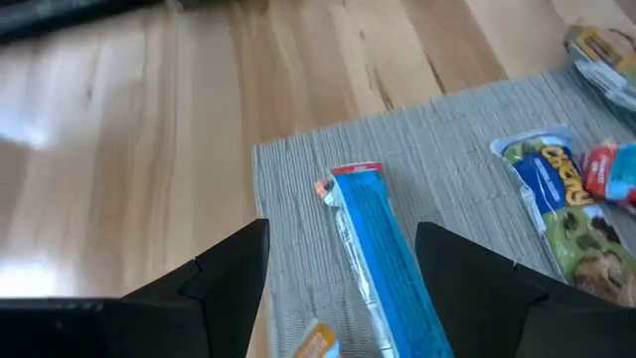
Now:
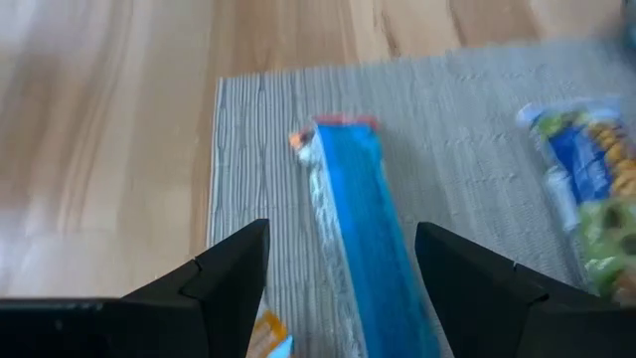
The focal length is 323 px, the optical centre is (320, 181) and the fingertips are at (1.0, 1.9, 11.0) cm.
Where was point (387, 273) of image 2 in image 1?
[404, 285]
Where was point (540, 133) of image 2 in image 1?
[508, 161]
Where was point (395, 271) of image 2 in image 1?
[409, 283]
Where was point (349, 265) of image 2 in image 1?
[373, 280]
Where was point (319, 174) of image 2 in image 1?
[342, 213]
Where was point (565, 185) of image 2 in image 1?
[533, 199]
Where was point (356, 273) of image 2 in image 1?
[379, 287]
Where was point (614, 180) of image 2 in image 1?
[570, 192]
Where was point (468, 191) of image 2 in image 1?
[461, 213]
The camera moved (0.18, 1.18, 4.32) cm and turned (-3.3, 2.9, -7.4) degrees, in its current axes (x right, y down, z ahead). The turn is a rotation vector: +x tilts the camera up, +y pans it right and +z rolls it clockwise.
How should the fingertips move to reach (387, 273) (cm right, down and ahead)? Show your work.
Match in image 1: (404, 285)
Lens distortion: small
With the camera's turn undone = (404, 285) rotated by (3.3, -2.9, 7.4) degrees = (373, 272)
Disparity in x = 373 - 387 = -14 px
Pixels from centre = 373 - 320 = 53 px
Depth = (focal length * move right - pixels from centre * move ahead) / disparity = (323 * 0.18 - 53 * 4.32) / (-14) = (58.14 - 228.96) / (-14) = -170.82 / (-14) = 12.2 cm
Right of the camera = (x - centre x) * depth / focal length = (387 - 320) * 12.2 / 323 = 2.5 cm
Down from the camera = (y - centre y) * depth / focal length = (273 - 181) * 12.2 / 323 = 3.5 cm
Offset = (right, down, depth) - fingertips = (2.5, 3.5, 12.2) - (1.0, 1.9, 11.0) = (1.5, 1.6, 1.2) cm
Between the fingers? no
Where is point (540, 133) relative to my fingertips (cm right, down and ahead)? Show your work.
Match in image 1: (508, 161)
Lens distortion: small
With the camera's turn undone = (508, 161) rotated by (3.3, -2.9, 7.4) degrees = (489, 166)
Disparity in x = 489 - 540 = -51 px
Pixels from centre = 489 - 320 = 169 px
Depth = (focal length * move right - pixels from centre * move ahead) / disparity = (323 * 0.18 - 169 * 4.32) / (-51) = (58.14 - 730.08) / (-51) = -671.94 / (-51) = 13.2 cm
Right of the camera = (x - centre x) * depth / focal length = (540 - 320) * 13.2 / 323 = 9.0 cm
Down from the camera = (y - centre y) * depth / focal length = (133 - 181) * 13.2 / 323 = -2.0 cm
Offset = (right, down, depth) - fingertips = (9.0, -2.0, 13.2) - (1.0, 1.9, 11.0) = (8.0, -3.9, 2.2) cm
Between the fingers? no
